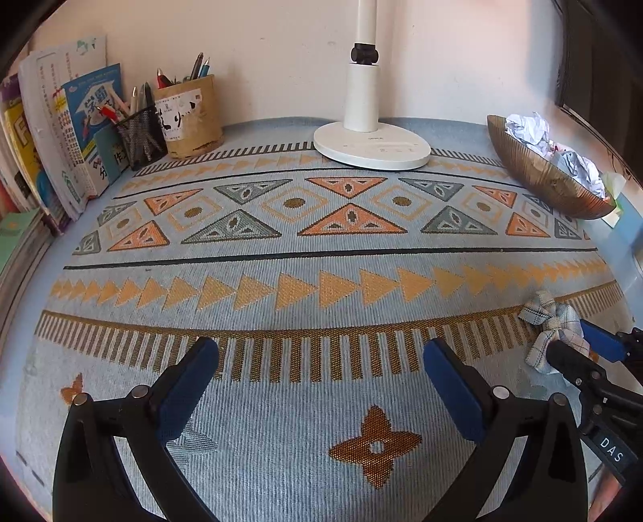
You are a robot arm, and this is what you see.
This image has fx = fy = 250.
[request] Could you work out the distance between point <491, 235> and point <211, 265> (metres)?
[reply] 0.240 m
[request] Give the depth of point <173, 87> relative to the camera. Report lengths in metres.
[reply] 0.218 m
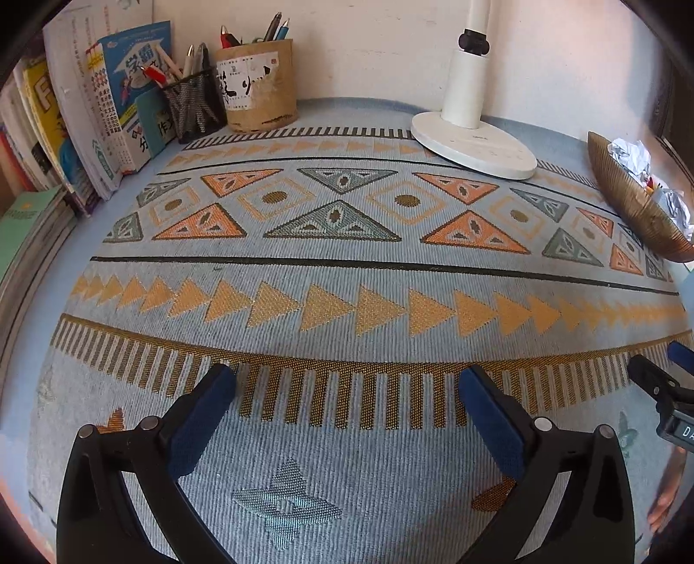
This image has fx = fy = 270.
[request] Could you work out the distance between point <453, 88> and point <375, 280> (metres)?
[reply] 0.265 m
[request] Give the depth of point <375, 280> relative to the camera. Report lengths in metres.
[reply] 0.143 m
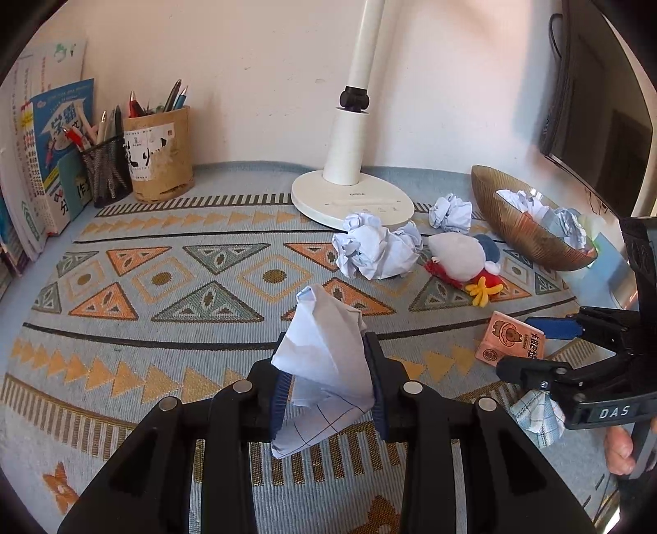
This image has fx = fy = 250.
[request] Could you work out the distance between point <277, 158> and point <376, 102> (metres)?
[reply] 0.176 m
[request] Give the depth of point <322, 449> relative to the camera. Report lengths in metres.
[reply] 0.111 m
